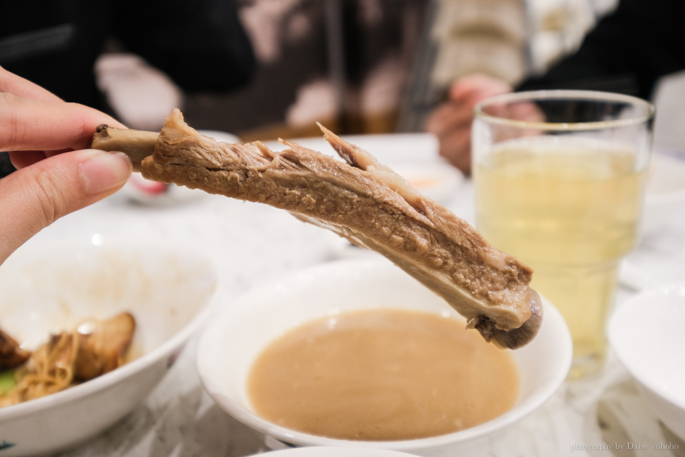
Jaw opening for the glass of tea at (564, 197)?
70mm

dist the glass of tea at (564, 197) to the cooked meat on bone at (355, 216)?
102mm

What's larger, the cooked meat on bone at (355, 216) or the glass of tea at (564, 197)?
the cooked meat on bone

Estimate the camera's range to the cooked meat on bone at (355, 216).
207mm

